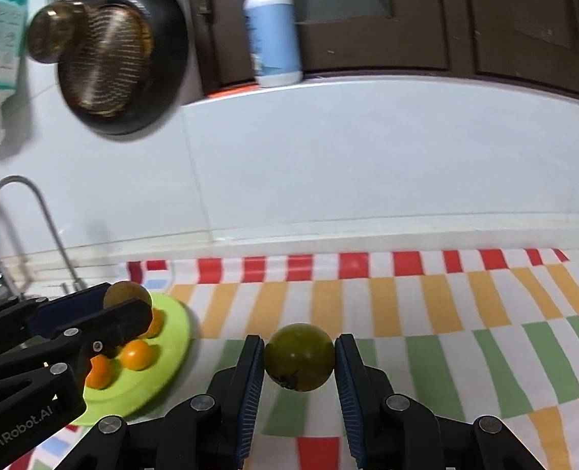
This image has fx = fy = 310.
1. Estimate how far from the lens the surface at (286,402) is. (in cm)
About 25.2 centimetres
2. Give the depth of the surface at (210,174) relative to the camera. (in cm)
About 41.5 centimetres
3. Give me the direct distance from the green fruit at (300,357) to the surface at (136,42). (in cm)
About 38.1 centimetres
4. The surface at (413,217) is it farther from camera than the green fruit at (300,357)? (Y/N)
Y
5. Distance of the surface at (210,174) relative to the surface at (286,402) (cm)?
About 30.3 centimetres
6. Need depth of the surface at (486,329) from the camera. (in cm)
About 28.5 centimetres
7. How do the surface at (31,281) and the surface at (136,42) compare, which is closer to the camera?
The surface at (136,42)
